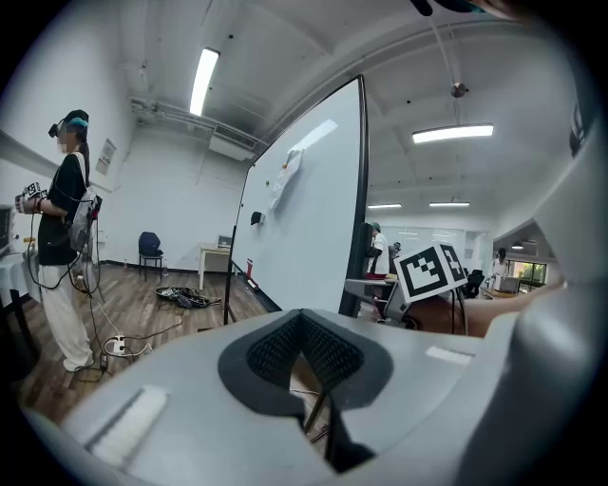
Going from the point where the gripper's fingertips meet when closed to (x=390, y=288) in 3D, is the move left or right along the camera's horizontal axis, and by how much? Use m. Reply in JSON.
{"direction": "right", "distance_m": 0.120}

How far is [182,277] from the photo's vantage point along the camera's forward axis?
2341 millimetres

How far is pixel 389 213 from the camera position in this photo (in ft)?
17.596

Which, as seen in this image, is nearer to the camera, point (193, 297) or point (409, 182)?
point (193, 297)

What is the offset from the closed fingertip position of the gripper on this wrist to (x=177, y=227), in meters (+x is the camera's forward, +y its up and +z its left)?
(2.332, 0.344, 2.616)

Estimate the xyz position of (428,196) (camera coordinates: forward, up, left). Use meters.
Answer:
(4.320, 1.748, -4.907)

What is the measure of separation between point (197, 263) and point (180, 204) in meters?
1.334

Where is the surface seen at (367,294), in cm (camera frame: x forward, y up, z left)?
(20.9, -8.6, -10.5)

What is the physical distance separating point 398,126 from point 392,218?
393.6 centimetres

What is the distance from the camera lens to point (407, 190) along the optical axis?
4450 millimetres

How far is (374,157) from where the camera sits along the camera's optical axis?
10.496 ft

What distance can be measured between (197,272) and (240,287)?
117.3 cm

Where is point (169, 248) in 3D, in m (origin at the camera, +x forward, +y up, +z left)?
(2.363, -0.148, 2.756)

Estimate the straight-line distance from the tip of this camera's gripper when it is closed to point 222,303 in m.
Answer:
2.236

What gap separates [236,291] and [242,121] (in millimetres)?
3437

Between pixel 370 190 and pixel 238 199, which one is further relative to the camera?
pixel 370 190

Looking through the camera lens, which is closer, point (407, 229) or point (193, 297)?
point (193, 297)

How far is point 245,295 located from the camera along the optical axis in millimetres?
2319

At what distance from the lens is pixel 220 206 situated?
3018mm

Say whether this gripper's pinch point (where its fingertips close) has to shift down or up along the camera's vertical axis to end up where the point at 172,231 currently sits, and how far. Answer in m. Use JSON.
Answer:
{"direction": "up", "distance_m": 0.262}

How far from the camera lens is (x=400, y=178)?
12.678 ft

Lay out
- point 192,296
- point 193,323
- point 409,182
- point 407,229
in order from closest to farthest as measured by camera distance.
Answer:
point 193,323, point 192,296, point 409,182, point 407,229

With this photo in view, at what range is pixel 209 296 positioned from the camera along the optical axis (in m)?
1.933

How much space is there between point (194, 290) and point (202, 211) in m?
1.834

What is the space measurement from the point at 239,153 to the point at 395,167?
4087 mm

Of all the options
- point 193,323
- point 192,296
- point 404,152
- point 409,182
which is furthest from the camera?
point 409,182

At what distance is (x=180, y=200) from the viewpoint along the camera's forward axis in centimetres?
241.5
